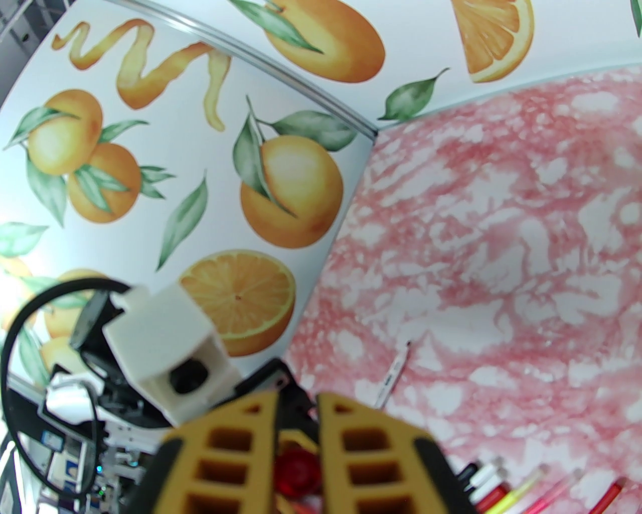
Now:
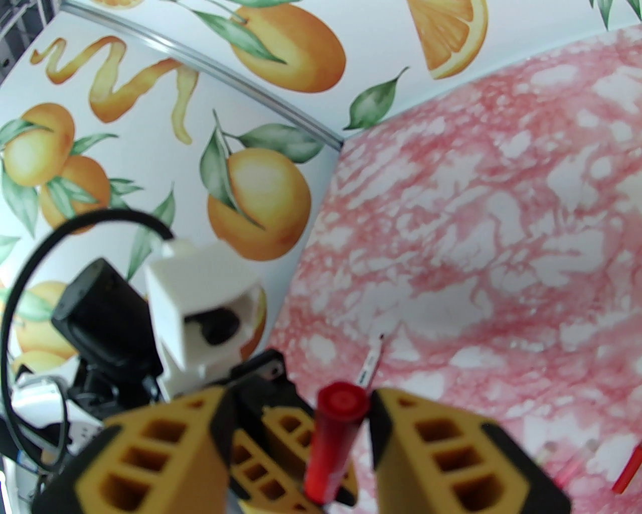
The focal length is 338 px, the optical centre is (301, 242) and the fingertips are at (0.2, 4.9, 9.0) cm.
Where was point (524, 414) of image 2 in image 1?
[527, 436]
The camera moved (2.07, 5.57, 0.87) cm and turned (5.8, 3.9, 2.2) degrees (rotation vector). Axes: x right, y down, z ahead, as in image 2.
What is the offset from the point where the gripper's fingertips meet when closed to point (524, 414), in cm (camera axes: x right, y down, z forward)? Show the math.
Match in image 1: (527, 436)
Lens distortion: too large to triangulate
Depth ≈ 21.1 cm
Right of the camera ≈ 19.8 cm
Down from the camera ≈ 15.3 cm
From the fingertips = (right, down, depth) − fingertips = (19.8, 15.3, 21.1) − (0.2, 4.9, 9.0) = (19.6, 10.4, 12.1) cm
Is that point where the fingertips would close? no
